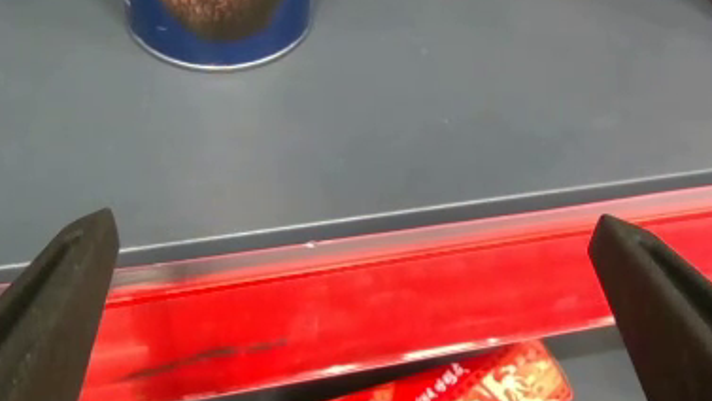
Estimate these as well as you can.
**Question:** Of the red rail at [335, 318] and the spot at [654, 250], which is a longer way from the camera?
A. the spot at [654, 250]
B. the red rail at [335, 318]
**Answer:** B.

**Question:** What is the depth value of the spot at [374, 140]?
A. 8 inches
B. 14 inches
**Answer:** A.

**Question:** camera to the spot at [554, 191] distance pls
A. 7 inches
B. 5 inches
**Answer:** A.

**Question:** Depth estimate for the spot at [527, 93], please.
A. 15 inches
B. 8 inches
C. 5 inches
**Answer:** B.

